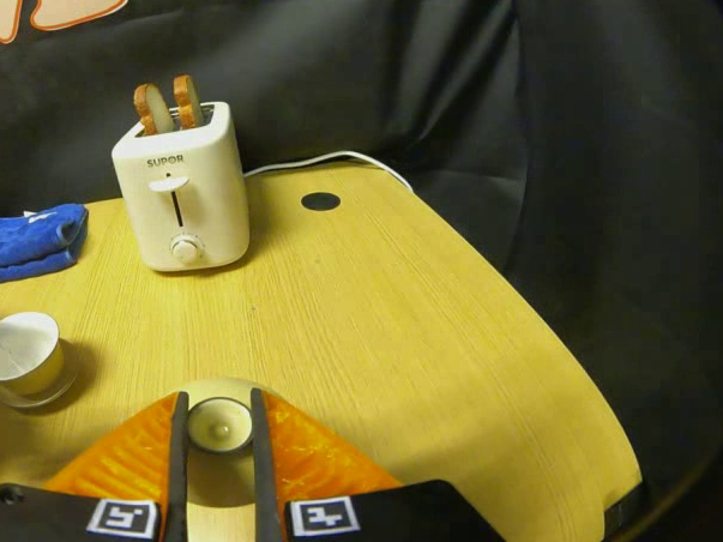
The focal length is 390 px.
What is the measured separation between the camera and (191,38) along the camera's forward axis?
0.433m

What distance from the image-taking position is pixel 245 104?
0.519 metres

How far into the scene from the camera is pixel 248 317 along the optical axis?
343 mm

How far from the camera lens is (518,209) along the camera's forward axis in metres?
0.734

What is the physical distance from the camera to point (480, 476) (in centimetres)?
21.9

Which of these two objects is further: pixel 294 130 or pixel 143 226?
pixel 294 130

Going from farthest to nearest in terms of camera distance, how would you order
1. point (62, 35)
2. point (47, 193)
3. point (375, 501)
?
point (47, 193) > point (62, 35) > point (375, 501)

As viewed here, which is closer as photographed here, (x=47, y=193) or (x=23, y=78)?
(x=23, y=78)

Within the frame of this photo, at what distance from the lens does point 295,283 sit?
0.388 meters

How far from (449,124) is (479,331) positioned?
1.520 feet

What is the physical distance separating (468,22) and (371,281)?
535 mm

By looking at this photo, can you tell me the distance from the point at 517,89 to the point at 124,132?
71.6 centimetres

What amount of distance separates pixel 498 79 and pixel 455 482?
69.2cm

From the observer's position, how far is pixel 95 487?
67 millimetres

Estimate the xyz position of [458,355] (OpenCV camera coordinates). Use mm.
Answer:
(85, 79, 312)

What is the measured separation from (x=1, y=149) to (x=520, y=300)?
80.3 centimetres

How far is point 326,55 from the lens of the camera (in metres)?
0.502

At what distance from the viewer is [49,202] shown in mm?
509

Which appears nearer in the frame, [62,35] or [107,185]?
[62,35]

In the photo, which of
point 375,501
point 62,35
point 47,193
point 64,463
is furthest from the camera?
point 47,193

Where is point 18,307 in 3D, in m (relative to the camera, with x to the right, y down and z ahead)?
(-0.386, 0.062, 0.313)

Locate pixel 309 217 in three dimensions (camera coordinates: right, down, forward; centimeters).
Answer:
(-6.7, -8.0, 50.6)

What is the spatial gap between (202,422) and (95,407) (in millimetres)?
193
